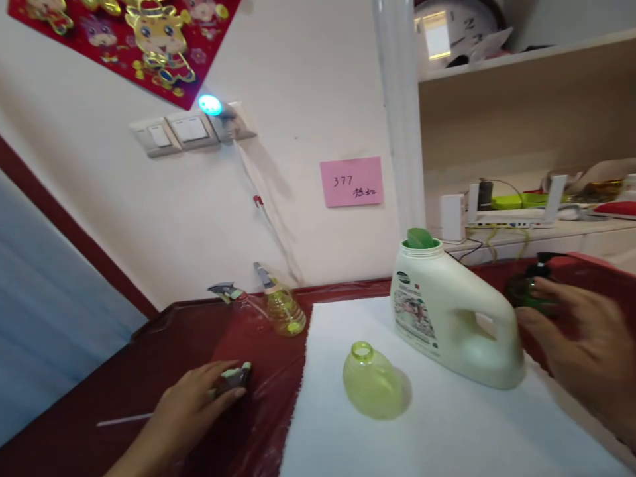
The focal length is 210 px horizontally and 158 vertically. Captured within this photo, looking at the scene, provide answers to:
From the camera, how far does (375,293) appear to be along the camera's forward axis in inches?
21.70

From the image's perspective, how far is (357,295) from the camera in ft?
1.837

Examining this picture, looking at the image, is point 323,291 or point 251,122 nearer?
point 251,122

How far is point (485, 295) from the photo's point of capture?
0.798 feet

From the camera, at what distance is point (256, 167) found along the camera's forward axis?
0.491 metres

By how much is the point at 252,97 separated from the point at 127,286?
0.786 m

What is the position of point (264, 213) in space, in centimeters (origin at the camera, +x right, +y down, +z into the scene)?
(-13.3, -8.2, 52.8)

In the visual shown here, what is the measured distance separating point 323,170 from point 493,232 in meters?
0.550

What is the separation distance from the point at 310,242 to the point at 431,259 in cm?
34.6

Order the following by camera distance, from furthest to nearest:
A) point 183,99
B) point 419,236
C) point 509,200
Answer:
1. point 509,200
2. point 183,99
3. point 419,236

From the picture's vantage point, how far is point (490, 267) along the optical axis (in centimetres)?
57.5

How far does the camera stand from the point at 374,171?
0.473 m

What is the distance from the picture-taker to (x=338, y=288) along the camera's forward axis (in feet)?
1.988

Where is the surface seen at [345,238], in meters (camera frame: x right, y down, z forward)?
(0.075, -0.002, 0.564)

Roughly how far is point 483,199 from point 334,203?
64.5cm

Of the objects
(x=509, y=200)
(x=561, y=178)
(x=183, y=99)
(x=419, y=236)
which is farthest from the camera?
(x=509, y=200)

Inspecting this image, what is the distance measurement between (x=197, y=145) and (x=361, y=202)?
1.335ft

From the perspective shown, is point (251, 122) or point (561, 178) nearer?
point (251, 122)

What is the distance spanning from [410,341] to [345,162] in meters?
0.493

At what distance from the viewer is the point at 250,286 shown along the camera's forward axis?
644 millimetres

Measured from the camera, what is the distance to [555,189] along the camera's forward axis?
1.713 ft

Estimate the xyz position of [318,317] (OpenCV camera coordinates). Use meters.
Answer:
(0.002, 0.253, 0.505)
